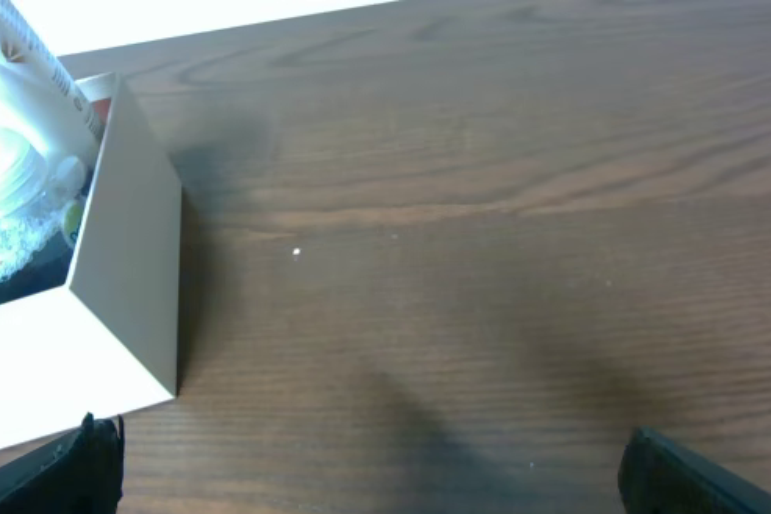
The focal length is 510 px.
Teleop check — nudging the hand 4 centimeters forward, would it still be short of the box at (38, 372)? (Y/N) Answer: Y
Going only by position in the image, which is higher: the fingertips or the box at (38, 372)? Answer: The box at (38, 372)
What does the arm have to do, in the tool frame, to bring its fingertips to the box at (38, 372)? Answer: Left: 14.6 centimeters, down: 5.8 centimeters, forward: 11.1 centimeters
